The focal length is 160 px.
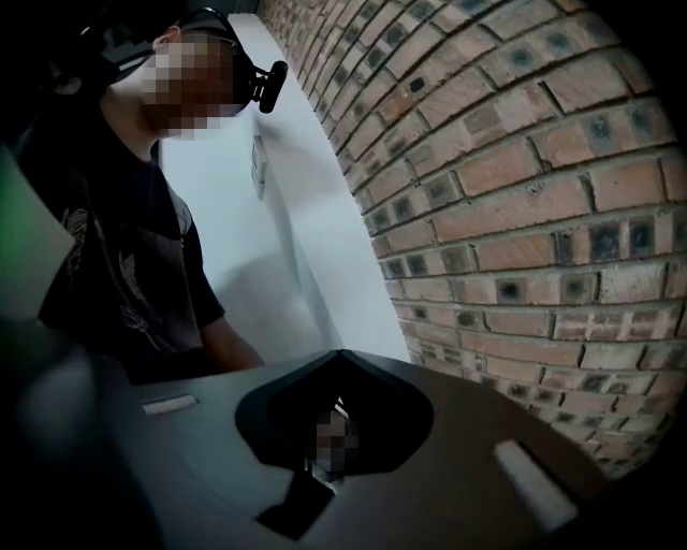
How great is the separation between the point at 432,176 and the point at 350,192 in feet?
0.735

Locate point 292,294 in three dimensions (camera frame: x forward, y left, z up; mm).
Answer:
(504, 158, -74)

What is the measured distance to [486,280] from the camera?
8.52 inches

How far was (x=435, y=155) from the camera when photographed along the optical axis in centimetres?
20.7

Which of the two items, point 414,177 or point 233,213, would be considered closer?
point 414,177

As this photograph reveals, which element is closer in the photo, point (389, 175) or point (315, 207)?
point (389, 175)

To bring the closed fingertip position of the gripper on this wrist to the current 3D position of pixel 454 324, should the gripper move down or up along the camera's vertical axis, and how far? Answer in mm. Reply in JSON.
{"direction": "down", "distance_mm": 61}

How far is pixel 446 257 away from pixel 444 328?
6.70 inches

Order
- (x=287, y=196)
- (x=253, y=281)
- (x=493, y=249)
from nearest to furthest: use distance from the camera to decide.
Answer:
(x=493, y=249), (x=287, y=196), (x=253, y=281)

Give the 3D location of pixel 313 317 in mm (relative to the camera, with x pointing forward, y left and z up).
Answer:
(507, 90, -147)

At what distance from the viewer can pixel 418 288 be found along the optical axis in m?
0.351

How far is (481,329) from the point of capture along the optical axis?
24.7 cm

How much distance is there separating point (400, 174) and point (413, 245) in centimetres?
14.4

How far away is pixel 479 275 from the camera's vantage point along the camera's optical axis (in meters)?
0.225

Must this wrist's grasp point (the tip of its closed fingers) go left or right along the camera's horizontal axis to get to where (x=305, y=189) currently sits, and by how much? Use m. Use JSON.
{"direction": "left", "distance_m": 0.083}

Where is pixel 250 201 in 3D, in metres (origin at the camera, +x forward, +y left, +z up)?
(0.456, 0.292, 0.224)

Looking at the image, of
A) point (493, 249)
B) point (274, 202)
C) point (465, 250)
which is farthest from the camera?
point (274, 202)

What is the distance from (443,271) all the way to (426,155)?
21.1cm

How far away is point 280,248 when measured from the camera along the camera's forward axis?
1.604 ft

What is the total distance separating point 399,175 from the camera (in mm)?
276

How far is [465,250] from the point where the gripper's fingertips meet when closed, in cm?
26.3

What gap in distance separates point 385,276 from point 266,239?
37.3 cm

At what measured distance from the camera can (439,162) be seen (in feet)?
0.681

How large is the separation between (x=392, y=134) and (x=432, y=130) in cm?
8.1

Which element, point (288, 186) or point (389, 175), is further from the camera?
point (288, 186)

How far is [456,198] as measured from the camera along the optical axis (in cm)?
21.2

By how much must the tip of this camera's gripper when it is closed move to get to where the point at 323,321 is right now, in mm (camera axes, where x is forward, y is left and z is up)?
(340, 45, -89)
